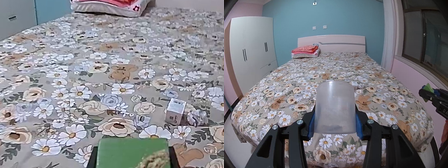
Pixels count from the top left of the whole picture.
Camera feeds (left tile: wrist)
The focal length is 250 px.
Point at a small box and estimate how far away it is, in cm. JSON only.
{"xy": [175, 111], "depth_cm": 62.2}
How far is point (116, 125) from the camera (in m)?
0.63
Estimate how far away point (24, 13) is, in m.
2.51
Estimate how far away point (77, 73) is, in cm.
91.6
